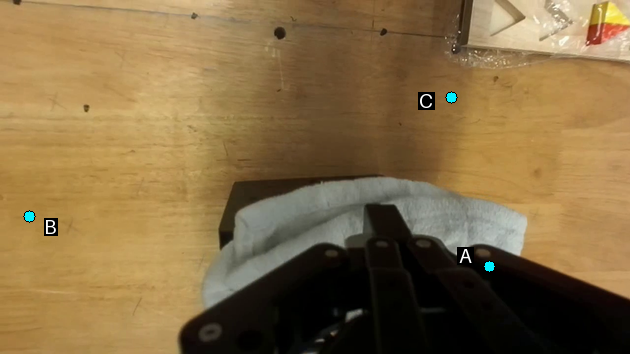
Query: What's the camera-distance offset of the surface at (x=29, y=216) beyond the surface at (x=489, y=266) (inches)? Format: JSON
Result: {"value_in": 7.4}
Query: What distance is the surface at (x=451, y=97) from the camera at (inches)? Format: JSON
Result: {"value_in": 13.2}
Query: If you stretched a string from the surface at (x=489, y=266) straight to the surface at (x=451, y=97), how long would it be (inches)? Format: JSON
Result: {"value_in": 10.2}
